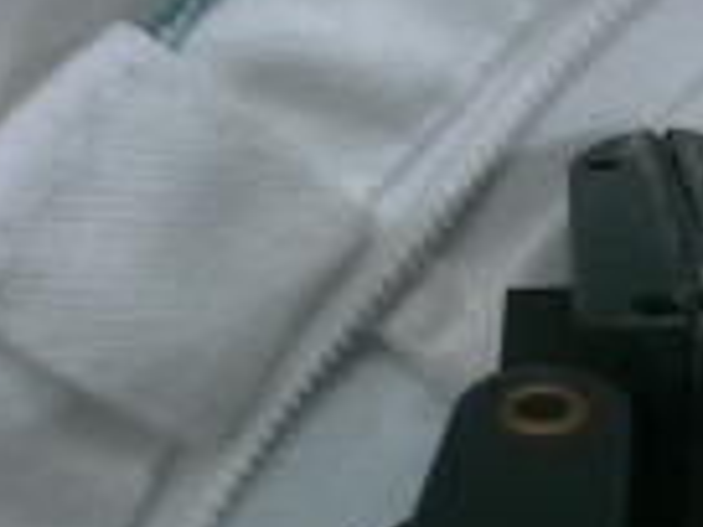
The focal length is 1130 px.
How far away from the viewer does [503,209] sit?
0.146 m

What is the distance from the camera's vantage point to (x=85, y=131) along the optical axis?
128mm

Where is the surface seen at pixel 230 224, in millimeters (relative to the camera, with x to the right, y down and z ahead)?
(-13, -5, 135)

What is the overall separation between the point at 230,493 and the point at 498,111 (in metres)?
0.059

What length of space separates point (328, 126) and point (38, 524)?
58mm

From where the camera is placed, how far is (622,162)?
11.4 cm

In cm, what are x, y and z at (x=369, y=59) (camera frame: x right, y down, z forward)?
(0.3, -2.6, 14.5)

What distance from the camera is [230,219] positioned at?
135mm

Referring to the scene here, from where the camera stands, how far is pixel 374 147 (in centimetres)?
14.6

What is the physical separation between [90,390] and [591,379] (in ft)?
0.253

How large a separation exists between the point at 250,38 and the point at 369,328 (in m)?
0.040

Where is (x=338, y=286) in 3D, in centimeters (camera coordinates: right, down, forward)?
(-0.1, 0.3, 14.6)

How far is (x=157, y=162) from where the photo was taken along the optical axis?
0.427 feet

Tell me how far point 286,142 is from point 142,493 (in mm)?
48

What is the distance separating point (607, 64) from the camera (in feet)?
0.492

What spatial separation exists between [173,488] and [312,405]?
20 millimetres

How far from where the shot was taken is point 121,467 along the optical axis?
149 mm

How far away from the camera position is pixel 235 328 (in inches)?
5.56
